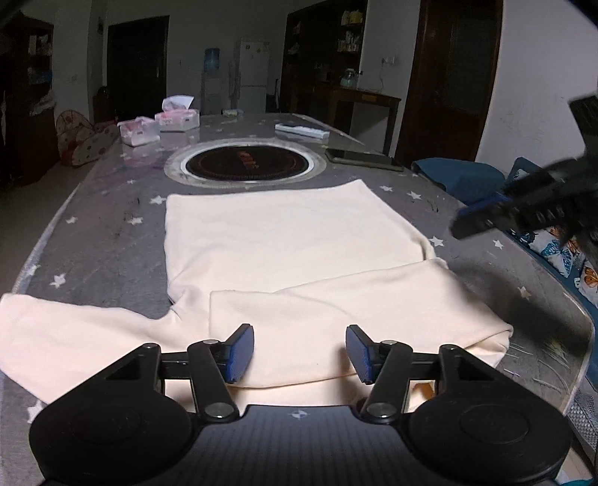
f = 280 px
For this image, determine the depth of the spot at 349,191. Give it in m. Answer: 0.387 metres or so.
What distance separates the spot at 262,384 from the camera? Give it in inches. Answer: The spot at 262,384 sits about 6.0 inches away.
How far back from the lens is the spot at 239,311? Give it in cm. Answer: I'd say 18.5 centimetres.
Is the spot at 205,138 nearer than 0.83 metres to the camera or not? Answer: Yes.
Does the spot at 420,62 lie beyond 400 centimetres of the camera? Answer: No.
